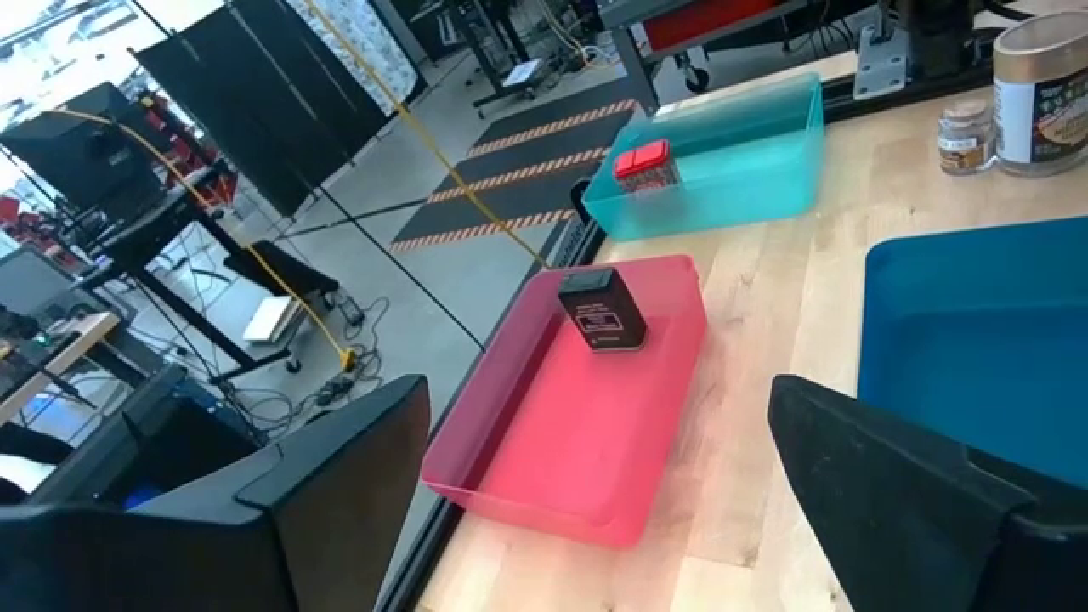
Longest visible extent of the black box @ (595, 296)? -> roughly 0.090 m
